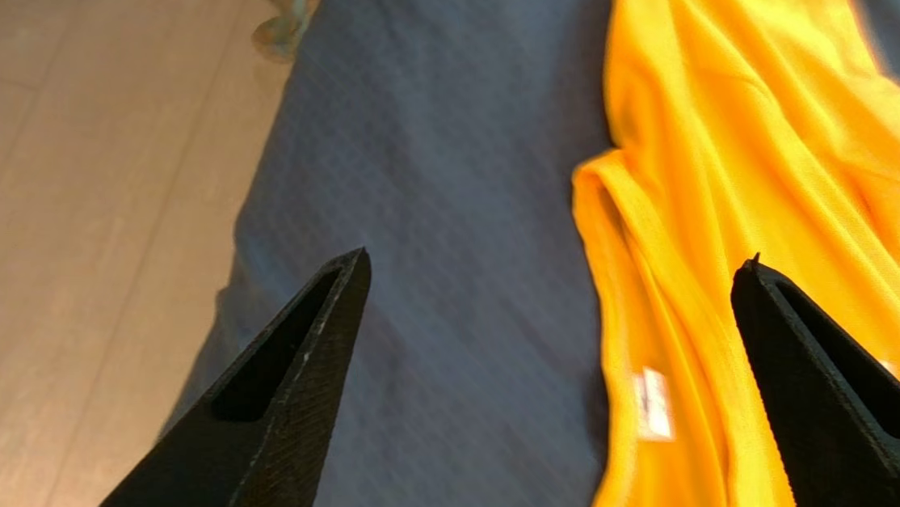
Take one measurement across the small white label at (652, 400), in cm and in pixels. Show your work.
Physical span ≈ 2.6 cm
Opposite edges: (649, 369), (656, 440)
Span in the image = √((656 − 649)² + (440 − 369)²) = 71 px
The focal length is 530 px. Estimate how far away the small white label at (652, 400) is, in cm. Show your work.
Distance = focal length × physical span / span in the image = 530 × 2.6 / 71 = 19.4 cm
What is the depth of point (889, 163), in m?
0.236
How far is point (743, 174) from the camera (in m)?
0.224
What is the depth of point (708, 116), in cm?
22.6
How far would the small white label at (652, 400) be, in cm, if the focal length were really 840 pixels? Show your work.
Distance = focal length × physical span / span in the image = 840 × 2.6 / 71 = 30.8 cm
